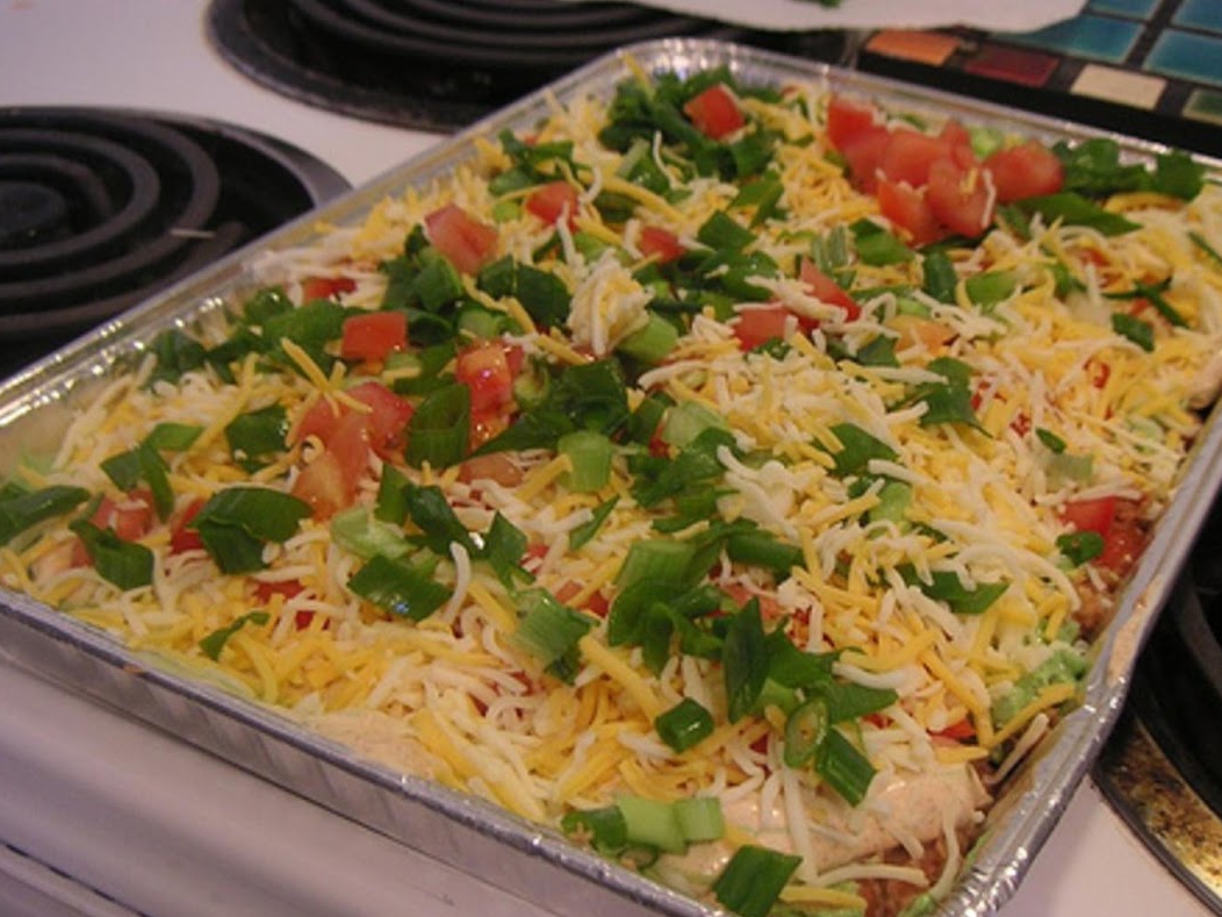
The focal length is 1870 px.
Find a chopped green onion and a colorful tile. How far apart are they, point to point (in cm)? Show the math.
Chopped green onion: at (246, 524), depth ≈ 41.9 cm
Colorful tile: at (1084, 37), depth ≈ 67.2 cm
Gap across the image ≈ 29.9 cm
Depth gap = 67.2 − 41.9 = 25.3 cm
Distance = √(gap across the image² + depth gap²) = √(29.9² + 25.3²) = 39.2 cm
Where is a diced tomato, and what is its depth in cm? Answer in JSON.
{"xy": [378, 416], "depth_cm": 45.0}
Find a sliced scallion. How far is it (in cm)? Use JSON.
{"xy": [399, 588], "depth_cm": 40.7}
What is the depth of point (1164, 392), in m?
0.493
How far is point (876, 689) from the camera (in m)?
0.389
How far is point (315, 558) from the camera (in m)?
0.419
